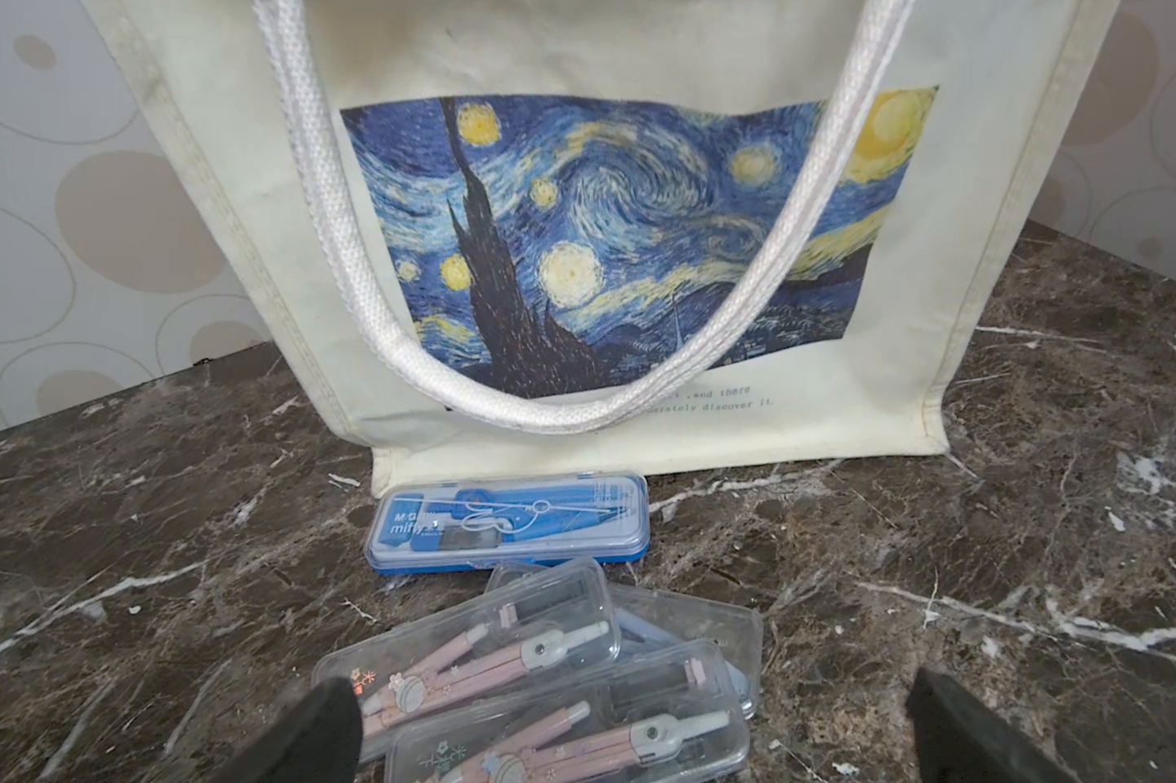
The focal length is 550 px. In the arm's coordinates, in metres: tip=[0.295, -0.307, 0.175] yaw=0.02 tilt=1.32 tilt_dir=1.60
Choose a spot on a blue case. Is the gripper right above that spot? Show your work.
Blue case: at (511, 524)
Going straight down, the gripper lands: below the image
Error right in the image ≈ -0.074 m
Error up in the image ≈ 0.150 m
Image right, in the arm's axes = (cos(yaw), sin(yaw)) = (cos(0.02), sin(0.02)) = (1.000, 0.020)
Image up, in the arm's axes = (-sin(yaw), cos(yaw)) = (-0.020, 1.000)
Move = error right × image right + error up × image up = -0.074 × (1.000, 0.020) + 0.150 × (-0.020, 1.000) = (-0.077, 0.149) m
Target = tip + move = (0.295, -0.307) + (-0.077, 0.149) = (0.218, -0.158) m
Length of the move = √((-0.077)² + 0.149²) = 0.168 m
Lined up (within 0.02 m)? 0.168 ≥ 0.02, so no
